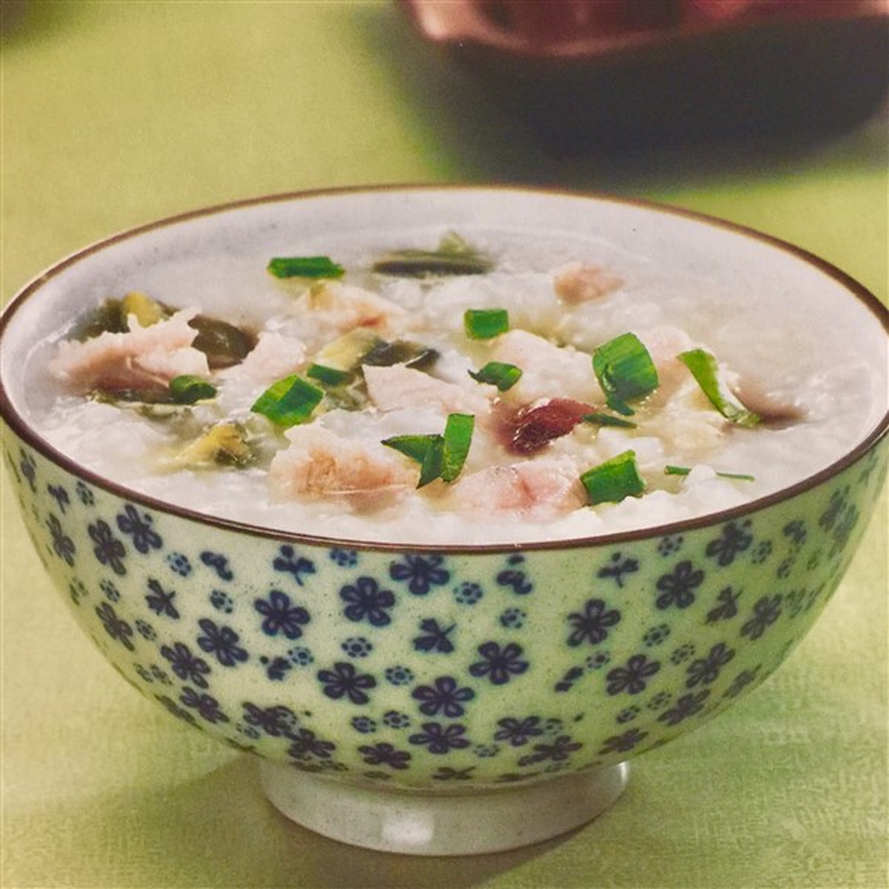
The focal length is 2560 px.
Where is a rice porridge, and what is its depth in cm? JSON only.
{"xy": [446, 391], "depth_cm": 35.5}
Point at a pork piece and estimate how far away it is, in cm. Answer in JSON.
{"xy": [132, 357], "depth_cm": 36.6}
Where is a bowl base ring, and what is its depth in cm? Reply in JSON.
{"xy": [440, 812], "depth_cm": 34.7}
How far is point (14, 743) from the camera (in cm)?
38.1
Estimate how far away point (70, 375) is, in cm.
36.2
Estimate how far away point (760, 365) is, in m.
0.369
